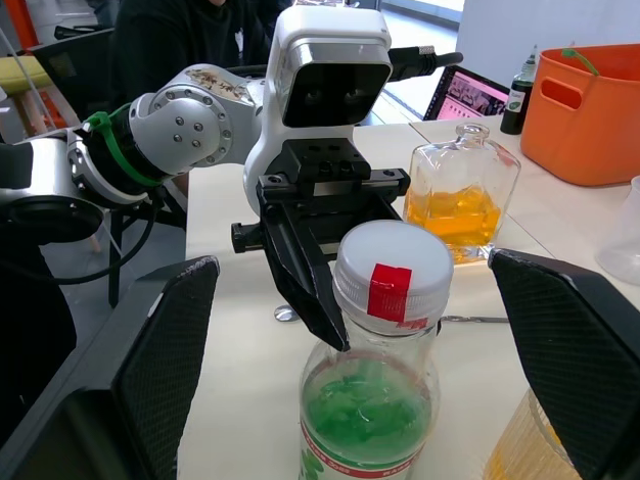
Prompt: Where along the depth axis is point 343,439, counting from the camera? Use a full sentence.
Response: Point 343,439 sits 15.6 centimeters from the camera.

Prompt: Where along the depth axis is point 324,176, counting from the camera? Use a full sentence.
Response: Point 324,176 sits 18.5 centimeters from the camera.

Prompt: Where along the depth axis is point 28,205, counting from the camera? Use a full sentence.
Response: Point 28,205 sits 26.8 centimeters from the camera.

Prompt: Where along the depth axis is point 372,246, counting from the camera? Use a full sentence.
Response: Point 372,246 sits 11.8 centimeters from the camera.

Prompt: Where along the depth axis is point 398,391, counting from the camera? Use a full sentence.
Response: Point 398,391 sits 14.9 centimeters from the camera.

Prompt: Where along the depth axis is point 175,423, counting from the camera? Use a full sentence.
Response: Point 175,423 sits 7.2 centimeters from the camera.

